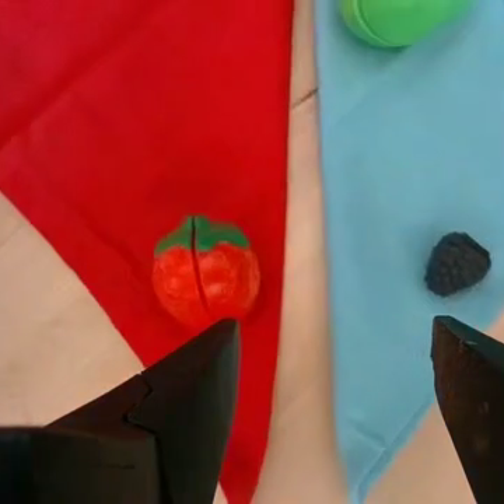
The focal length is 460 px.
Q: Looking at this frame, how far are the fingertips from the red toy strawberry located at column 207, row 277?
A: 2.7 in
